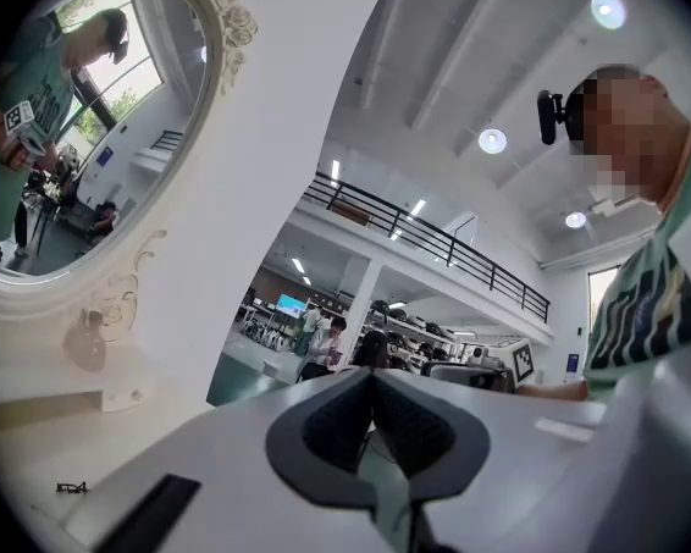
the surface at x=451, y=338 range from camera:
3.10 meters.
the surface at x=520, y=304 to the surface at x=332, y=304 dist:
5.33 meters.
farthest of the surface at x=387, y=310 and the surface at x=303, y=266:
The surface at x=303, y=266.
closer: the surface at x=407, y=348 or the surface at x=416, y=178:
The surface at x=407, y=348.
the surface at x=520, y=304 z-depth:
3.43 meters.
